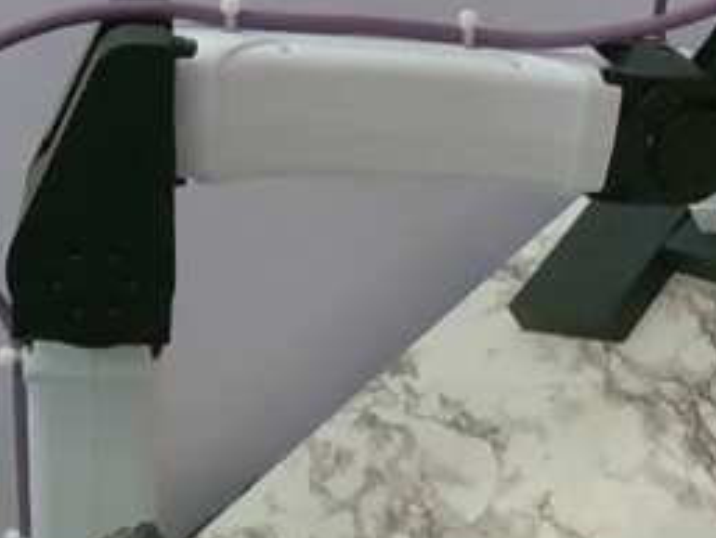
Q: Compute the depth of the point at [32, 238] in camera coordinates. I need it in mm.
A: 428
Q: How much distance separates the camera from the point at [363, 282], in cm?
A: 91.1
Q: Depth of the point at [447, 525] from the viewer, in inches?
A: 27.3
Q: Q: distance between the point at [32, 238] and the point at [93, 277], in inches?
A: 1.0
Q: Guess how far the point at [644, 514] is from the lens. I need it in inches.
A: 23.7
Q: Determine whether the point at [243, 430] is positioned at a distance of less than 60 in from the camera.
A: yes
